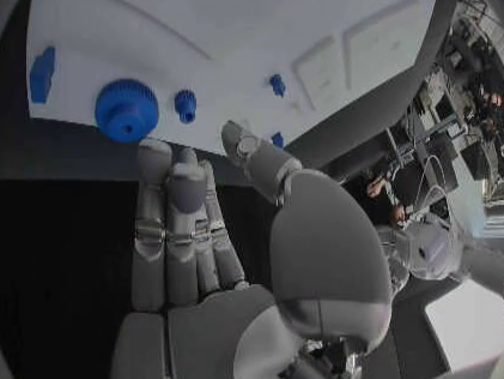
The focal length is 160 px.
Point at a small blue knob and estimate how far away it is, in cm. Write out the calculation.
Pixel: (186, 104)
Edges: (184, 90), (184, 122)
Size in the image = 122 − 90 = 32 px
True size ≈ 2.5 cm
Distance from the camera = focal length × true size / size in the image = 160 × 2.5 / 32 = 12.5 cm
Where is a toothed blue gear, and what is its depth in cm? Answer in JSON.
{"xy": [126, 108], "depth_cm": 10.3}
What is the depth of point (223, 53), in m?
0.112
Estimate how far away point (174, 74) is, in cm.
11.7
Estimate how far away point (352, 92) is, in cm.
21.9
